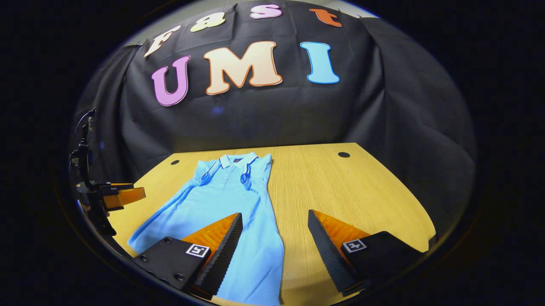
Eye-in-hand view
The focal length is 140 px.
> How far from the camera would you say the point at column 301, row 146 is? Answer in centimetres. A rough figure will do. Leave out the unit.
64
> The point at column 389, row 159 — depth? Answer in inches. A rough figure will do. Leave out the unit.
28
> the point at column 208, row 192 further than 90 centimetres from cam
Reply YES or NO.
NO
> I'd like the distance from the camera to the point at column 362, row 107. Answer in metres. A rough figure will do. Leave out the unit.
0.59
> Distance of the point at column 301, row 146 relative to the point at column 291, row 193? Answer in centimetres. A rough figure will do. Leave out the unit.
34
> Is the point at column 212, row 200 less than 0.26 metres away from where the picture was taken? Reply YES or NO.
NO
